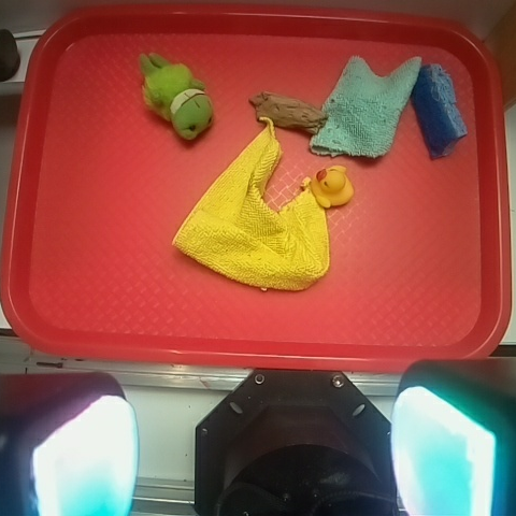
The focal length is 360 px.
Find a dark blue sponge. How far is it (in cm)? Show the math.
Location: (438, 106)
Edge pixels: (417, 116), (455, 103)
Apparent span = sqrt((455 - 417)^2 + (116 - 103)^2) = 40 px
Physical span: about 3.2 cm
Distance from the camera = focal length * physical span / apparent span = 360 * 3.2 / 40 = 28.8 cm
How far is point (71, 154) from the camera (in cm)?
31.0
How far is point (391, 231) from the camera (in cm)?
30.3
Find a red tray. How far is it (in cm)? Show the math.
Location: (44, 268)
Edge pixels: (11, 178), (505, 195)
Apparent span = sqrt((505 - 11)^2 + (195 - 178)^2) = 494 px
Physical span: about 42.4 cm
Distance from the camera = focal length * physical span / apparent span = 360 * 42.4 / 494 = 30.9 cm
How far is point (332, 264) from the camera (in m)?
0.300
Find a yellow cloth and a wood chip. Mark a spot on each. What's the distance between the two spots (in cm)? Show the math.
Yellow cloth: at (254, 227), depth: about 29.1 cm
Wood chip: at (288, 109), depth: about 30.1 cm
Gap across the image: about 10.7 cm
Depth gap = 30.1 - 29.1 = 1.0 cm
Distance = sqrt(gap across the image^2 + depth gap^2) = sqrt(10.7^2 + 1.0^2) = 10.7 cm
